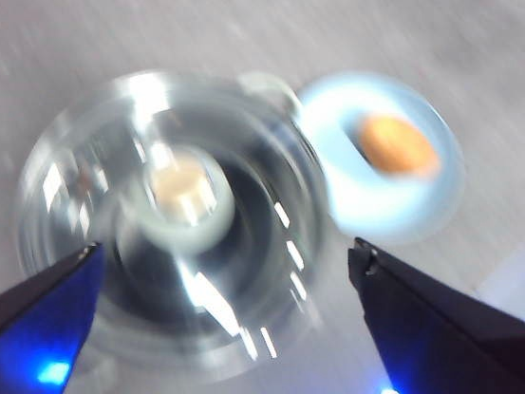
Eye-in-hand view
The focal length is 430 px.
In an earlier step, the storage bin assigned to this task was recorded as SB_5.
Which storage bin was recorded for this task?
Storage bin SB_5.
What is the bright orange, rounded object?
It appears to be a food item or a toy food, although the blur prevents a more exact identification.
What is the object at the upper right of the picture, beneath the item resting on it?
It is a pale blue dish that resembles a small plate or shallow bowl.
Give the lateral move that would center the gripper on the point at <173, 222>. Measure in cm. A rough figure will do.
left: 4
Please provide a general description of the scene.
The blurry photo shows a large, shiny, dark round object with a pale round part near its middle, resting on a greyish surface. Beside it is a light blue dish holding an orange item. Two dark gripper fingers with blue highlights enter from the lower corners.
